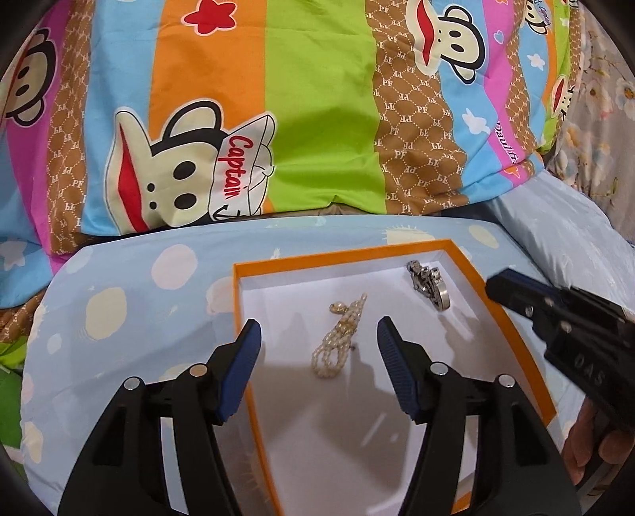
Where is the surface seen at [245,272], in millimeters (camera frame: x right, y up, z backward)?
(-53, -10, -174)

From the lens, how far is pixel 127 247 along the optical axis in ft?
0.668

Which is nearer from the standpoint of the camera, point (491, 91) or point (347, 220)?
point (347, 220)

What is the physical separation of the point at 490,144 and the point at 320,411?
1.594 feet

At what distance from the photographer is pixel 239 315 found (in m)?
0.153

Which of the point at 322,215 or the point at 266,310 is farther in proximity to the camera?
the point at 322,215

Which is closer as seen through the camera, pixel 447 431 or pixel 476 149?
pixel 447 431

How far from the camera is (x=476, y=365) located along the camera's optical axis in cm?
15.6

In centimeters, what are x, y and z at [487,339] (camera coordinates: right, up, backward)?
(15.3, -7.3, -17.3)

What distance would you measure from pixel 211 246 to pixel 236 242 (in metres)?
0.025

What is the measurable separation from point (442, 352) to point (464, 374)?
0.091 feet

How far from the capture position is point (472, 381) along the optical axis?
0.068m

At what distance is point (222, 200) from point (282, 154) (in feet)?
0.288

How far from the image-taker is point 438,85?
0.289 m

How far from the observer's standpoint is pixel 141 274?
0.598 ft

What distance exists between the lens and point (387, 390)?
14.3 cm

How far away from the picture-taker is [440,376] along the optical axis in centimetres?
6.8
